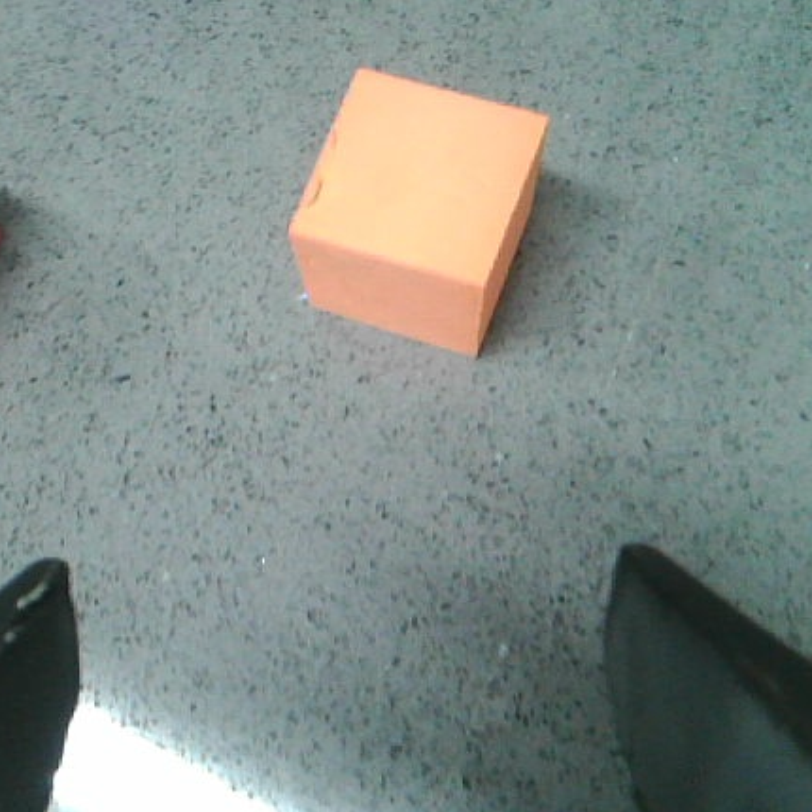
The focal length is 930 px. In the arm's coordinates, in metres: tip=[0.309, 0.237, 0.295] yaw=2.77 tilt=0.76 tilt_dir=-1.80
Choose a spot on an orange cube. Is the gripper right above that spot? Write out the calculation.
Orange cube: at (418, 197)
Spot straight below the gripper: (443, 700)
Error right in the image ≈ 0.005 m (measured in the arm's xy plane; from this camera angle, the point appears left of the landing spot)
Error up in the image ≈ 0.135 m
Image right, in the arm's axes = (cos(yaw), sin(yaw)) = (cos(2.77), sin(2.77)) = (-0.932, 0.363)
Image up, in the arm's axes = (-sin(yaw), cos(yaw)) = (-0.363, -0.932)
Move = error right × image right + error up × image up = 0.005 × (-0.932, 0.363) + 0.135 × (-0.363, -0.932) = (-0.054, -0.124) m
New position = tip + move = (0.309, 0.237) + (-0.054, -0.124) = (0.255, 0.113) m
Distance to move = √((-0.054)² + (-0.124)²) = 0.135 m
Lined up (within 0.02 m)? 0.135 ≥ 0.02, so no
